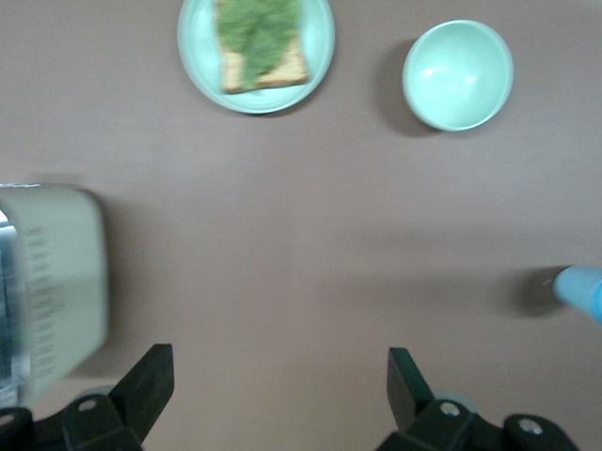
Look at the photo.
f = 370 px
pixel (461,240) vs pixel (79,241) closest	pixel (79,241)
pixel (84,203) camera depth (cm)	49.1
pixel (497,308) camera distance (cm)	55.1
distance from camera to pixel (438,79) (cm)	50.1
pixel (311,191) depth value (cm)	52.5
